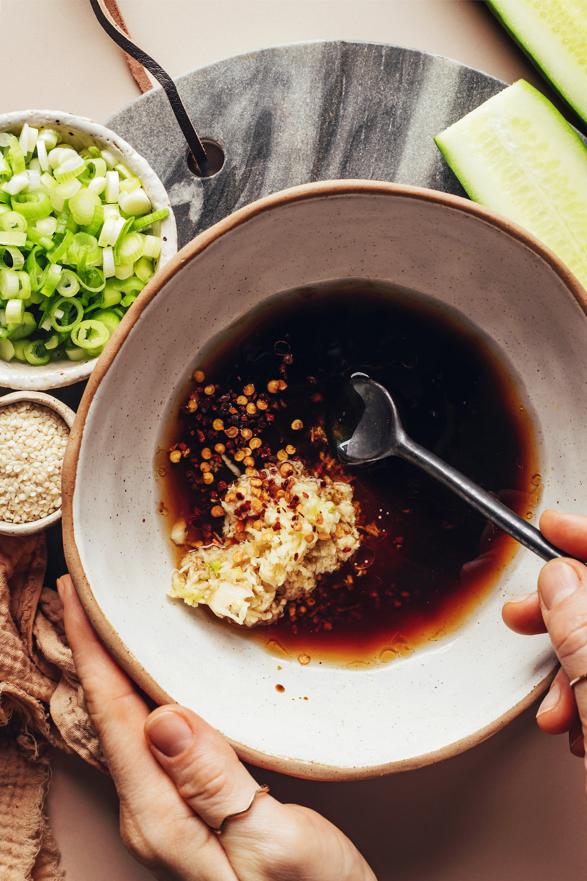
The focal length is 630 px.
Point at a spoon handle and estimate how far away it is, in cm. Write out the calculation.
Position in the image: (478, 499)
Edge pixels: (400, 442), (569, 555)
Size in pixels = sqrt((569 - 400)^2 + (555 - 442)^2) = 203 px
True size ≈ 8.0 cm
Depth = focal length * true size / size in pixels = 630 * 8.0 / 203 = 24.8 cm
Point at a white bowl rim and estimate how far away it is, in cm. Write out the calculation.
Position in the image: (110, 360)
Edge pixels: (238, 752), (321, 184)
Size in pixels = sqrt((321 - 238)^2 + (752 - 184)^2) = 574 px
True size ≈ 20.6 cm
Depth = focal length * true size / size in pixels = 630 * 20.6 / 574 = 22.6 cm
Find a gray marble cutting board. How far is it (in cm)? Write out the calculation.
Position in the image: (306, 122)
Edge pixels: (134, 146), (503, 86)
Size in pixels = sqrt((503 - 134)^2 + (146 - 86)^2) = 374 px
True size ≈ 15.7 cm
Depth = focal length * true size / size in pixels = 630 * 15.7 / 374 = 26.4 cm
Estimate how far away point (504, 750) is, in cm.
28.7
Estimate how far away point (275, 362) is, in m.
0.282
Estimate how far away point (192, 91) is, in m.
0.261
